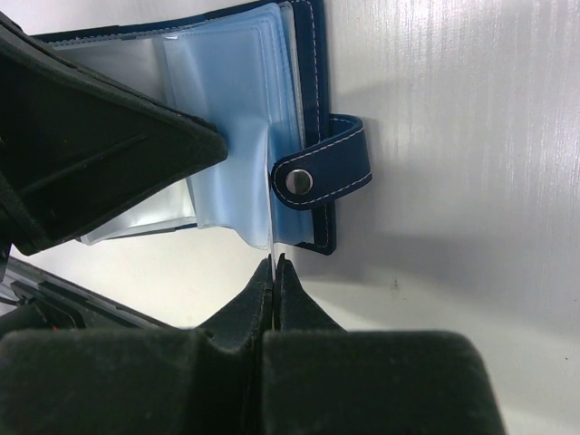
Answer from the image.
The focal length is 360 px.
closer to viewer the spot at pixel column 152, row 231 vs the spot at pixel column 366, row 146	the spot at pixel column 366, row 146
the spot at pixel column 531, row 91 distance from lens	4 inches
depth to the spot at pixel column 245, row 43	5 inches
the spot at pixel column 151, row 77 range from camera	7 inches
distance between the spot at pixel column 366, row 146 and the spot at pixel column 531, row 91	2 inches
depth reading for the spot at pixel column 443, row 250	5 inches
